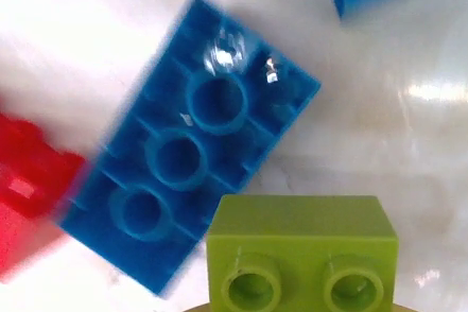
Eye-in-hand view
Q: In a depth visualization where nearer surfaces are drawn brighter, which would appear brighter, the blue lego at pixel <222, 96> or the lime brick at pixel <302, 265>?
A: the lime brick
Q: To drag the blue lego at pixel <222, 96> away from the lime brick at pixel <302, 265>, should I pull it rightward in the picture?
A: no
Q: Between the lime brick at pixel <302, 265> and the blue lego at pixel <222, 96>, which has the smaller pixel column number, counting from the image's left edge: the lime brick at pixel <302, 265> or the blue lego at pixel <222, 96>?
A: the blue lego
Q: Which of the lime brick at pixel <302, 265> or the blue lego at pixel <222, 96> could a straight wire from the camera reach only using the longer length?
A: the blue lego
